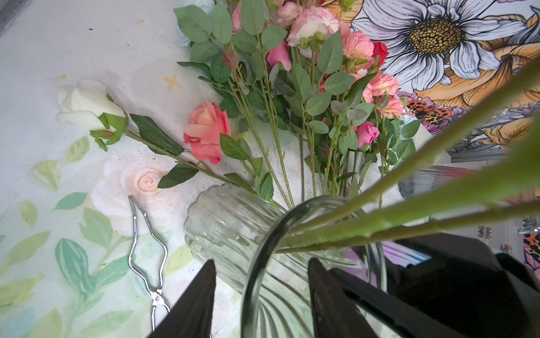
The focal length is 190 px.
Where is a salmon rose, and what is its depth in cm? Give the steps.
Location: (207, 131)
Opposite edges: (196, 158), (217, 106)
Size in pixels = √((217 - 196)² + (158 - 106)²) = 56 px
True size ≈ 6.9 cm
Depth = focal length × true size / size in pixels = 190 × 6.9 / 56 = 23.4 cm
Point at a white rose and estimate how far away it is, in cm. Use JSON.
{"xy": [87, 103], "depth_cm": 18.3}
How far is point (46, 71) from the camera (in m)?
0.202
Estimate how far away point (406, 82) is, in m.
0.556
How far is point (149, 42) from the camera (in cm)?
25.3
